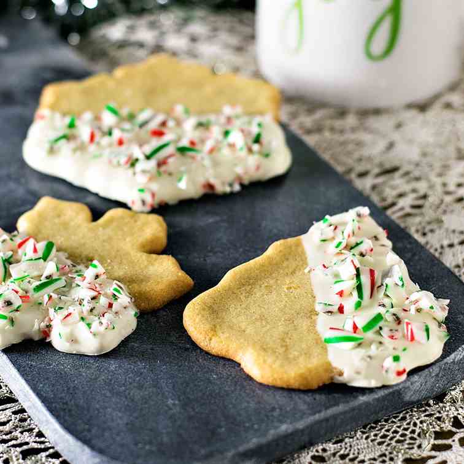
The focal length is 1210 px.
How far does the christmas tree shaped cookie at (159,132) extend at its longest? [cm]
9.0
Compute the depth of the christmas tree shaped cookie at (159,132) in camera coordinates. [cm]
42.7
